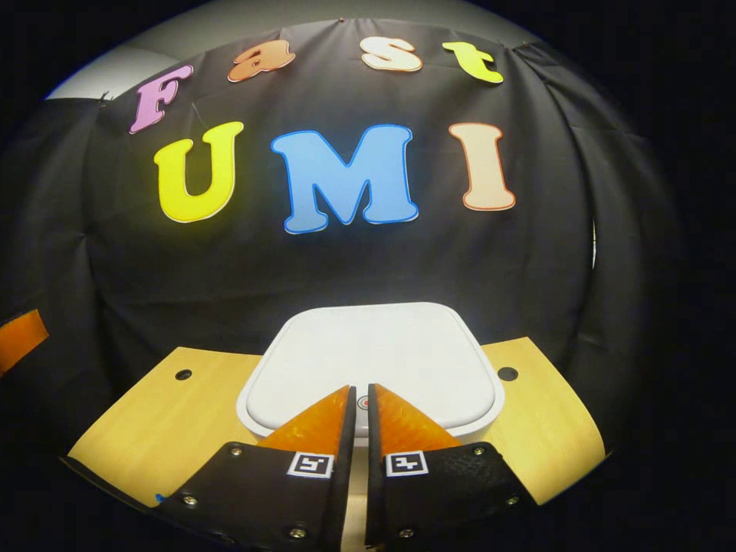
> How far are the spot at (385, 147) and the spot at (230, 373) from each other in cm?
73.6
> what depth is the spot at (385, 147) at
(in cm)
51.0
> What's the depth of the spot at (264, 432) in this frame in cm?
12.2
> Give me the range from the camera to the spot at (412, 162). (in cm)
52.5
> The spot at (425, 392) or the spot at (230, 373), which one's closer?
spot at (425, 392)
> I want to know how far the spot at (285, 397) is from the camera. (in cm)
15.5
> 30 cm — is the spot at (514, 159) closer than that to the camera?
no
> If you measured straight from the spot at (285, 397) to the spot at (412, 162) with a ruler, what would you get in cm?
57.7
